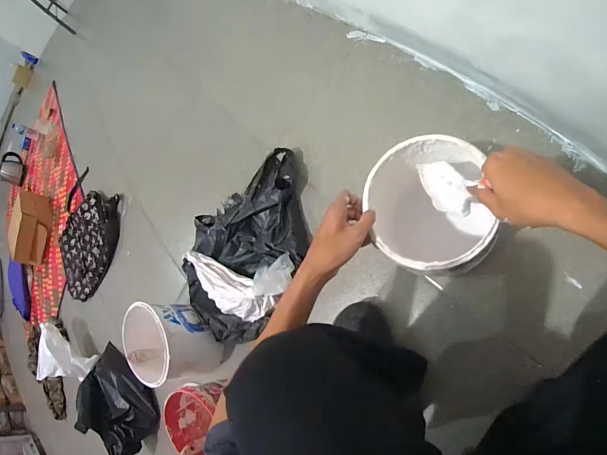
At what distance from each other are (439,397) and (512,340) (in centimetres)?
16.8

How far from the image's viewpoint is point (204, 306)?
0.791m

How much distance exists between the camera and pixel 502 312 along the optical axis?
0.537m

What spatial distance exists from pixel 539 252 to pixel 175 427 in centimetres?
78.7

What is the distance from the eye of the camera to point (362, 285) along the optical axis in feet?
2.198

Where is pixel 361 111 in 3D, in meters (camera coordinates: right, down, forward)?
(0.117, -0.244, 0.723)

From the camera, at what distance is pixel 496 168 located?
281mm

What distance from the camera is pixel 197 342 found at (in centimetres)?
71.9

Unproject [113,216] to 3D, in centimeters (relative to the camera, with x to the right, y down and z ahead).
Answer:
(-64.8, -2.4, 108.0)

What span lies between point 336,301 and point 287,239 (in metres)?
0.154

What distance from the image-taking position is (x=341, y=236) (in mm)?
435

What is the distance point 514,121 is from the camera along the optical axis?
1.854 ft

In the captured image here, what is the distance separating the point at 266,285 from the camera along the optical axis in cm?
66.6

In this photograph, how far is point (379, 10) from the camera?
0.638 metres

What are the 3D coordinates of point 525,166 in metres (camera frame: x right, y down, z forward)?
(0.187, -0.051, 0.258)

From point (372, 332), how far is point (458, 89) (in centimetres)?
49.4

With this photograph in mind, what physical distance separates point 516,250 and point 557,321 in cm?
15.3
